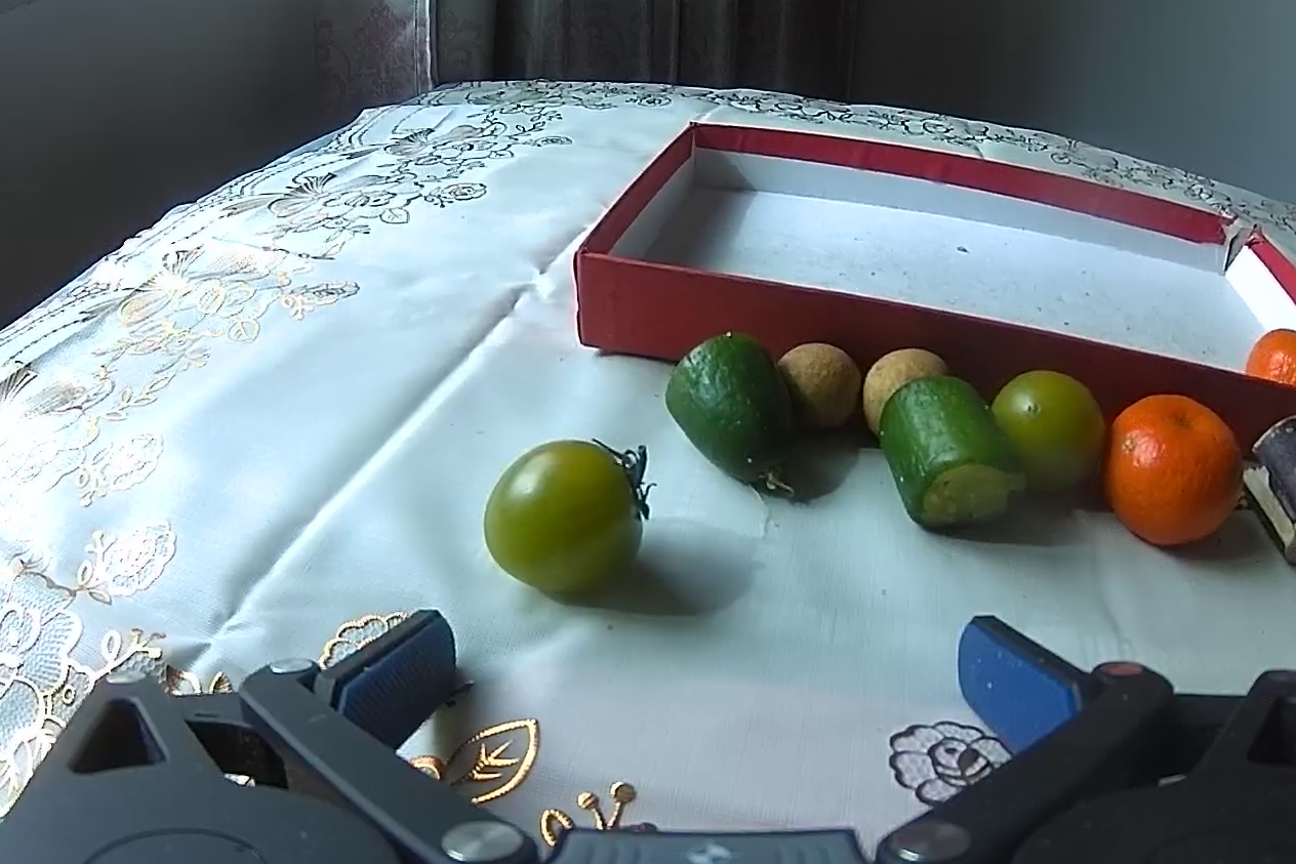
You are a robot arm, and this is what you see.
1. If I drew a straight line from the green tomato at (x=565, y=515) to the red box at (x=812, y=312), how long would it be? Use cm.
10.4cm.
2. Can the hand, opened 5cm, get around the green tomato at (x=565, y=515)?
Yes.
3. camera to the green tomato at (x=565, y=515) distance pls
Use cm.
15.2cm.
